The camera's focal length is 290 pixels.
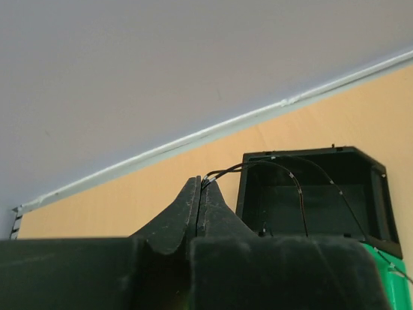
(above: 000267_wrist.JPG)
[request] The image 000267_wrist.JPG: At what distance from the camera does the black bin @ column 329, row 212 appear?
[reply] Around 15 inches.
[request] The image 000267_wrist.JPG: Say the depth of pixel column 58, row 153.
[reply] 22 inches or so.
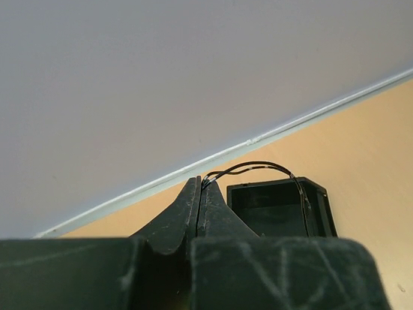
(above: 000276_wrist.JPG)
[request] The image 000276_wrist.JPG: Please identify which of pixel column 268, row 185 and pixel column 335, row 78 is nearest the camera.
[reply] Pixel column 268, row 185 sits closer.
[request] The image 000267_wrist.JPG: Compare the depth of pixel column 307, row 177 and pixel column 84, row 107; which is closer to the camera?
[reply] The closer one is pixel column 307, row 177.
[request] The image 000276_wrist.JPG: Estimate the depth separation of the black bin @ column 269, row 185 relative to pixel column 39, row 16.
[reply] That's about 5 inches.
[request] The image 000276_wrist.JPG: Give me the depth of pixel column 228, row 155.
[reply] About 27 inches from the camera.
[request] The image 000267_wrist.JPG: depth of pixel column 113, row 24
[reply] Around 15 inches.
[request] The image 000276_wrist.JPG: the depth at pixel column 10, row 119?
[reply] Approximately 19 inches.
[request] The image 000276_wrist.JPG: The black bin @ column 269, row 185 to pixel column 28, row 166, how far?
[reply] 18 inches
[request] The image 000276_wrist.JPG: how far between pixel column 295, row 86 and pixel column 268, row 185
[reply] They're about 10 inches apart.
